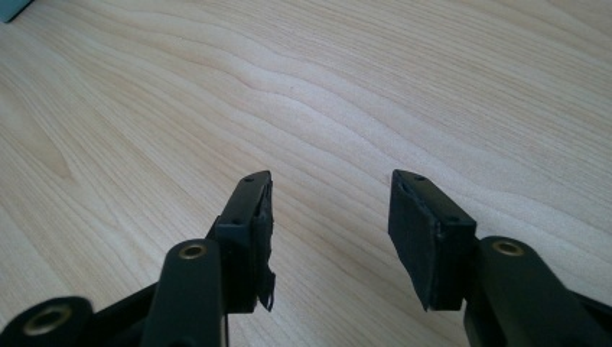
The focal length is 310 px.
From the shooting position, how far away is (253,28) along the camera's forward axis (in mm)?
203

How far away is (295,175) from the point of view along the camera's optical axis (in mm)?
161

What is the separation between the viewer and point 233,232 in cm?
7.1

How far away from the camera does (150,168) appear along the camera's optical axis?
178mm

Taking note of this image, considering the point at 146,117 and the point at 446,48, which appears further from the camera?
the point at 146,117

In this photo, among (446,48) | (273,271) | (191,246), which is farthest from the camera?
(446,48)

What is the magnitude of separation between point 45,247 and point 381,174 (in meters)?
0.19

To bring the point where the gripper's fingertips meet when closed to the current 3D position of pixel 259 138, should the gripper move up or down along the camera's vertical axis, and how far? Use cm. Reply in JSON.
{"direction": "up", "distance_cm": 2.6}

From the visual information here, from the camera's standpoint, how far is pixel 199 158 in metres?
0.17

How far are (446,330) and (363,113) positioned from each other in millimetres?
107

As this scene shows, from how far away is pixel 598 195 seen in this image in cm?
13.4

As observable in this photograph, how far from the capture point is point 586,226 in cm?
13.0

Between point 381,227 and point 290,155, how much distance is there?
0.194ft

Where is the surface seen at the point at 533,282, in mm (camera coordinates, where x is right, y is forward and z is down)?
(42, 58, 20)

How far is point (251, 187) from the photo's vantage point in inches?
3.63

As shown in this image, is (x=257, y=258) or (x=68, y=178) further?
(x=68, y=178)

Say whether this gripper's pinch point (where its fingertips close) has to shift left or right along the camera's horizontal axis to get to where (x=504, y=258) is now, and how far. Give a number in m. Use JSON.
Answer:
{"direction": "right", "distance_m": 0.032}

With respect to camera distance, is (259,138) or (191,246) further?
(259,138)

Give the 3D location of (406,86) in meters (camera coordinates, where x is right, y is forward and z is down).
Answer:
(0.054, 0.168, -0.047)

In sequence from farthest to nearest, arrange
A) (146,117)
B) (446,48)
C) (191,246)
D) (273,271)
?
(146,117)
(446,48)
(273,271)
(191,246)

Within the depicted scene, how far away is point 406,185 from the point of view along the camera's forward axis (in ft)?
0.29

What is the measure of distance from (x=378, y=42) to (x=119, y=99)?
167 mm

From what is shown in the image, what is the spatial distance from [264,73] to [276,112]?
29 millimetres

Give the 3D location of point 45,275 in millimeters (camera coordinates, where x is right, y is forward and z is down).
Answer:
(-139, 166, 54)

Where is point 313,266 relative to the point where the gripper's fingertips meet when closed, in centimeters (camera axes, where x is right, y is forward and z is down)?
(-0.5, 3.1, 3.6)

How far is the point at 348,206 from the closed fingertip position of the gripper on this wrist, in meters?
0.04
